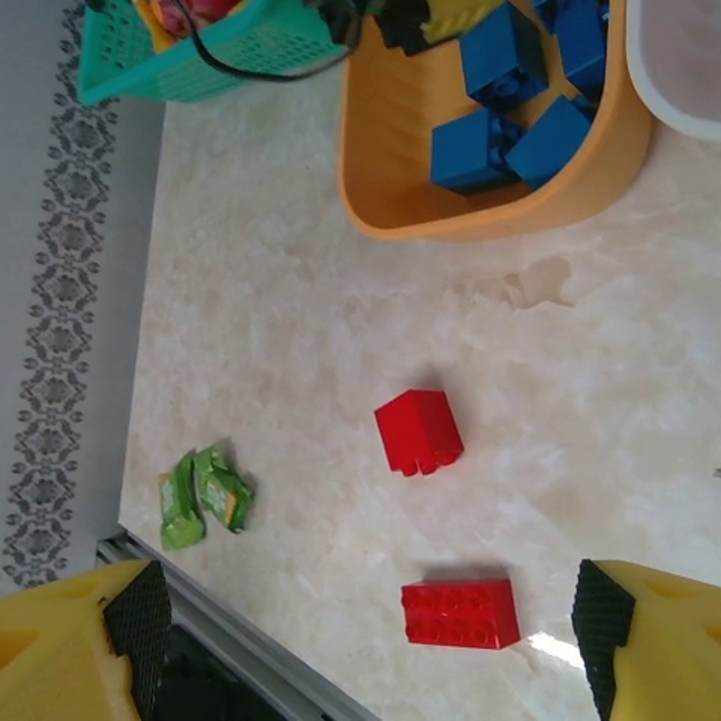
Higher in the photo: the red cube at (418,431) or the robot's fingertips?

the red cube at (418,431)

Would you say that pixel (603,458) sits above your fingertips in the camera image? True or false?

true

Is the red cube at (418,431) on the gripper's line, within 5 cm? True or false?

false

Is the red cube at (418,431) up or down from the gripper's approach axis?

down

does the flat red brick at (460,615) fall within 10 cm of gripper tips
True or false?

false

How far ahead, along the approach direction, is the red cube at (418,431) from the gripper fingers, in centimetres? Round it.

21

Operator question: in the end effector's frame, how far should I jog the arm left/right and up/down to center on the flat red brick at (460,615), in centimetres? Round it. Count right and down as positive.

(5, 18)

